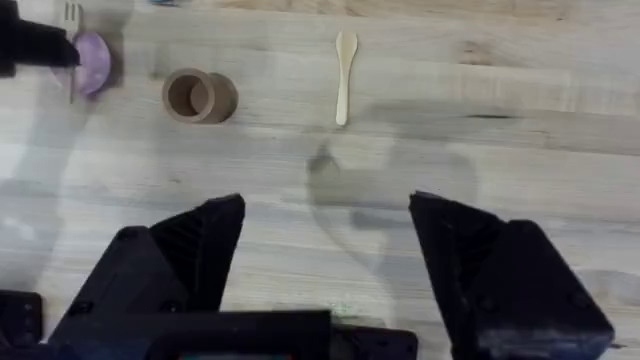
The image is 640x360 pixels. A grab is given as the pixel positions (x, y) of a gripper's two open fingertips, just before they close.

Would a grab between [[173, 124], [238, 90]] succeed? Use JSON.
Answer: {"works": true}

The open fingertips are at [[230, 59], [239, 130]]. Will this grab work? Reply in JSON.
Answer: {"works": false, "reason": "slips"}

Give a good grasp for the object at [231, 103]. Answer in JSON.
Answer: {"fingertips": [[196, 132], [207, 64]]}

